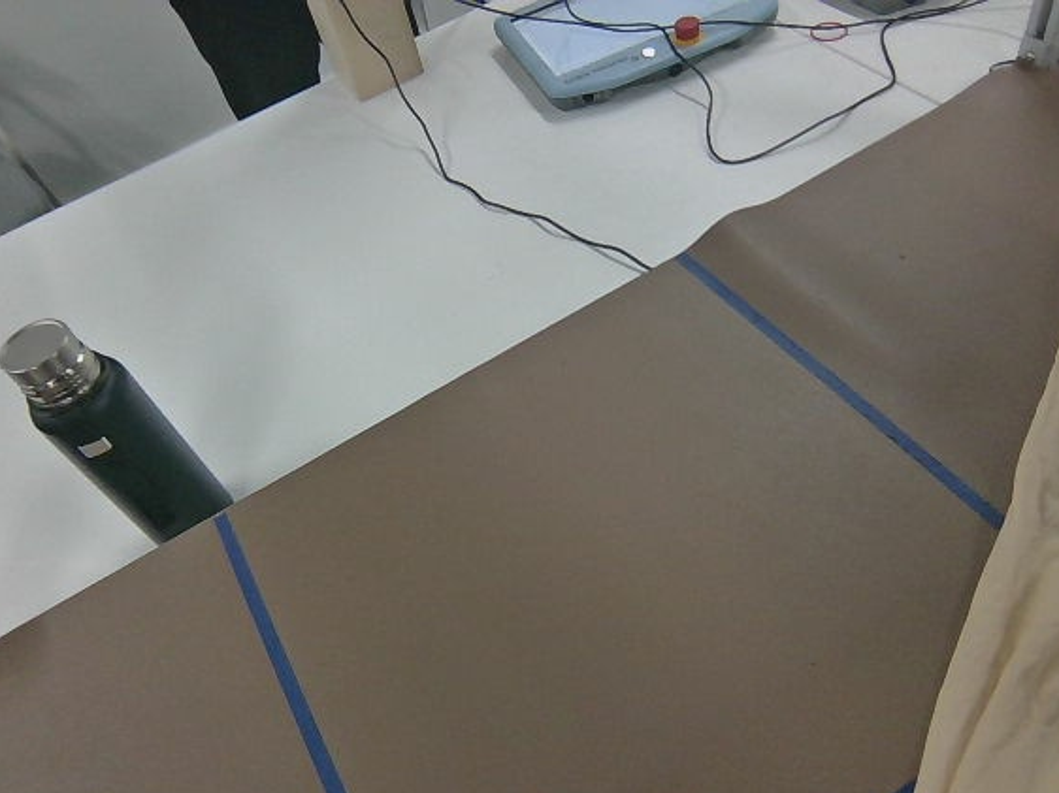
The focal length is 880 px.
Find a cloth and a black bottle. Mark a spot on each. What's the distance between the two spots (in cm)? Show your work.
Cloth: pixel (1037, 697), depth ≈ 44.7 cm
Black bottle: pixel (87, 404), depth ≈ 58.6 cm
Offset across the image ≈ 57.9 cm
Depth offset = 58.6 - 44.7 = 13.9 cm
Total distance = sqrt(offset across the image^2 + depth offset^2) = sqrt(57.9^2 + 13.9^2) = 59.5 cm
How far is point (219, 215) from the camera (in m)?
1.026
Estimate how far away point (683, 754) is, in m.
0.470
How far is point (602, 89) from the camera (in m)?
1.003
